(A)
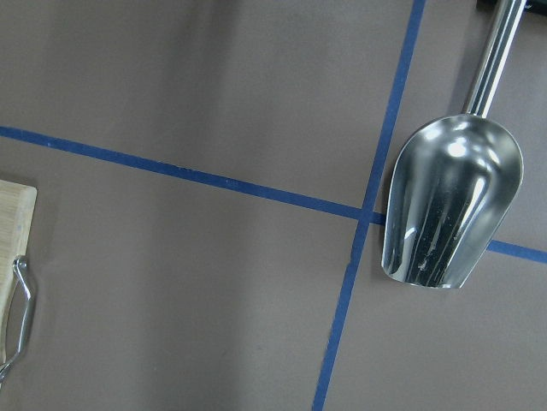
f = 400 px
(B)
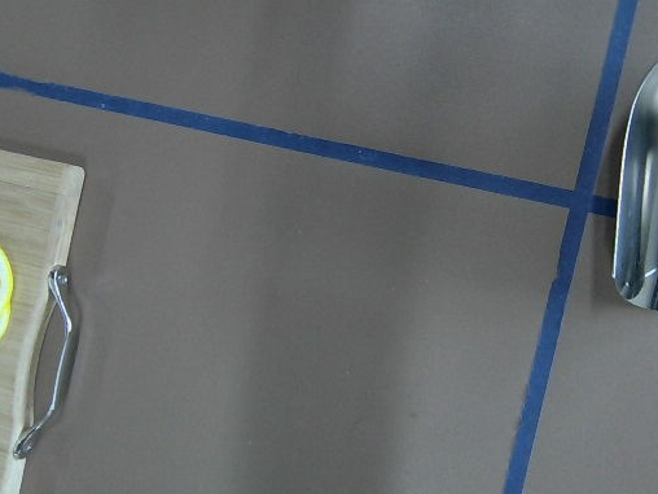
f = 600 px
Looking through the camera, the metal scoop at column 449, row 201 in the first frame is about 32 centimetres away.
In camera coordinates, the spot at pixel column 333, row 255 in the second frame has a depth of 35 centimetres.
